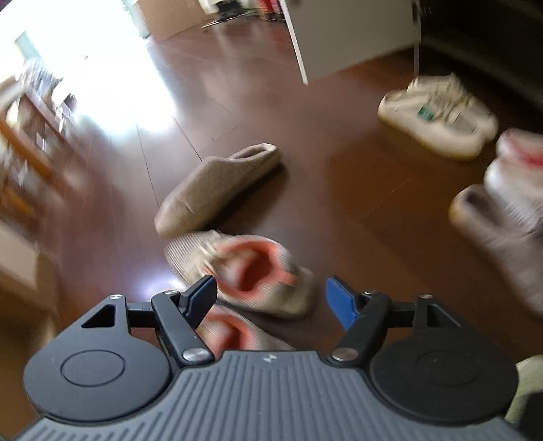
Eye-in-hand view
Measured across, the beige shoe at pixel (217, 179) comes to 8.2 centimetres.
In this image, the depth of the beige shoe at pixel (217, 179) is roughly 42.4 centimetres.
